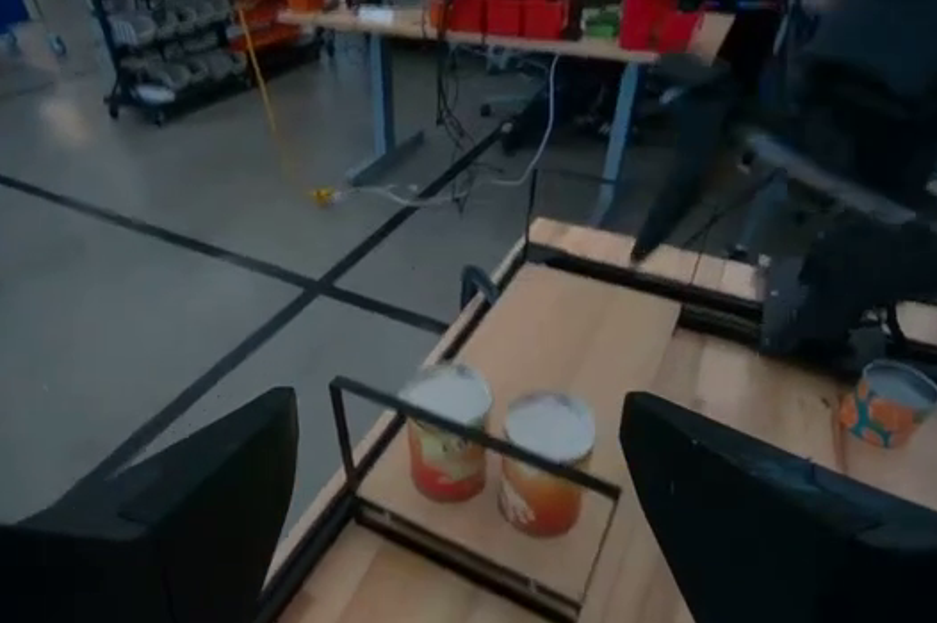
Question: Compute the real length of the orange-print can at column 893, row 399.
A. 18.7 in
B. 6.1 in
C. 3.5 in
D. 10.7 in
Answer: C. 3.5 in

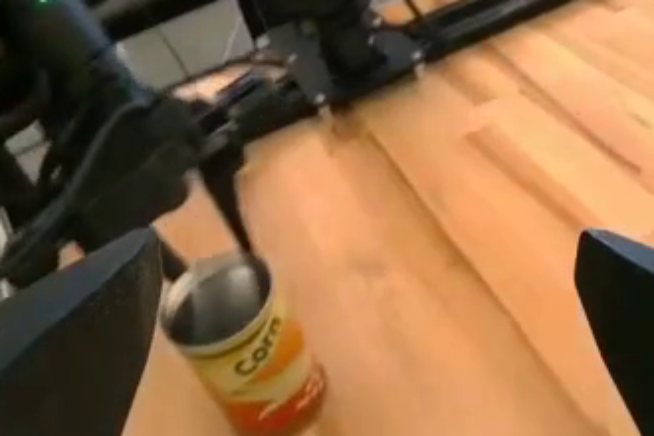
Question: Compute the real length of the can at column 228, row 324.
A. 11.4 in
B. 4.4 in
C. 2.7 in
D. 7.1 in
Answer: B. 4.4 in

